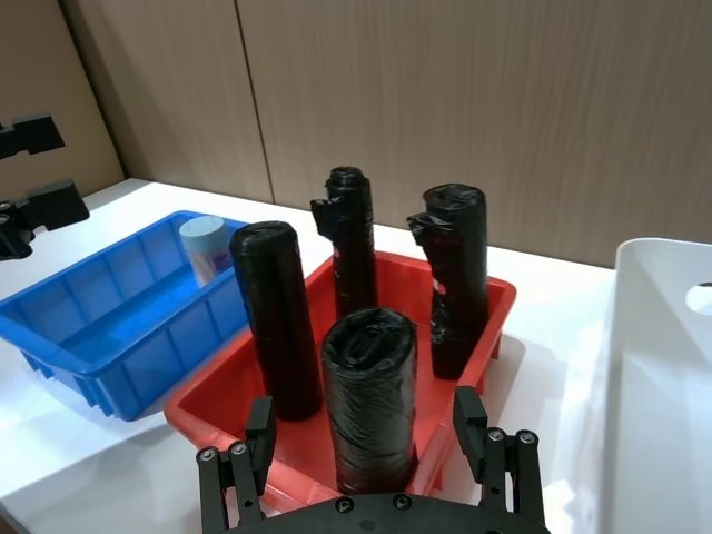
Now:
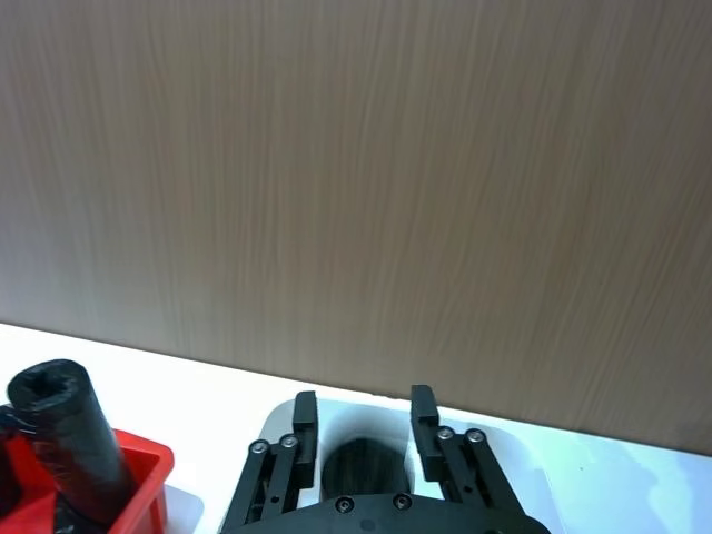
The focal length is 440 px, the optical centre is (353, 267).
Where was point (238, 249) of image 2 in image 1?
[544, 125]
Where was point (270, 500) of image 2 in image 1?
on the gripper
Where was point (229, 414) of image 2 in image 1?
[525, 285]
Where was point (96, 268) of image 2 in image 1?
[400, 157]
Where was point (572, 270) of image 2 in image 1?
out of view
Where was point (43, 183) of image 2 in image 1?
[366, 80]
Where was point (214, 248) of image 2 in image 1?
[518, 126]
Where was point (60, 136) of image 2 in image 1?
[386, 32]
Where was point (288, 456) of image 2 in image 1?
on the gripper
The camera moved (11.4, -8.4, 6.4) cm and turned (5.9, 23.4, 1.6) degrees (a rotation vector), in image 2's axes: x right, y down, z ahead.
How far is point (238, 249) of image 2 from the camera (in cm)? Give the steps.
Match in image 1: (544, 125)
Lens distortion: small
Corrected for the turn = (544, 125) rotated by (-5.9, -23.4, -1.6) degrees = (348, 181)
Disparity in x = 348 - 238 = 110 px
Pixels from centre = 348 - 353 = -5 px
Depth = (focal length · move right - pixels from centre · move ahead) / disparity = (440 · 11.4 - (-5) · 6.4) / 110 = (5016 - (-32)) / 110 = 5048 / 110 = 45.9 cm
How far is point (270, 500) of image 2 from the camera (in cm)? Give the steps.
Match in image 1: it moves with the camera, so can't triangulate
Estimated depth ≈ 11.9 cm
